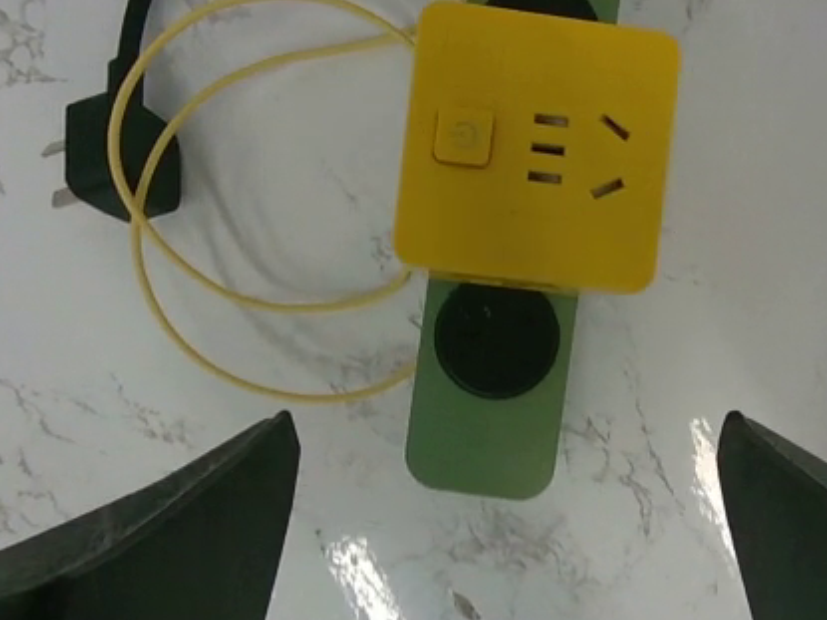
Q1. If this photo were turned upside down, which would then appear higher in it: the yellow plug near (539, 148) or the green strip near (475, 459)?
A1. the green strip

Q2. Printing this photo line by line beginning at the top, would the green strip near (475, 459) start printing later than the yellow plug near (539, 148)?
A2. yes

Q3. Which half of the photo, right or left, would you crop off to keep the yellow plug near (539, 148)?
A3. left

Q4. If you cut the photo in half but wanted to keep the yellow plug near (539, 148), which half would you throw away, right or left?
A4. left

